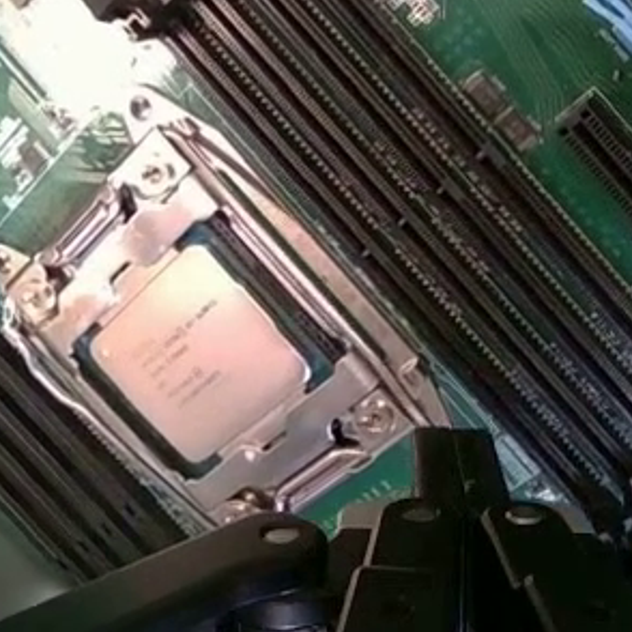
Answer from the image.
**Which half of the photo, left or right, would you crop off to keep the cpu?
[a] right
[b] left**
[a]

**Suppose two copies of the cpu slid sideways at the same speed in opposite directions. Which way, right or left, is the one that exits the photo first going?
[a] left
[b] right**
[a]

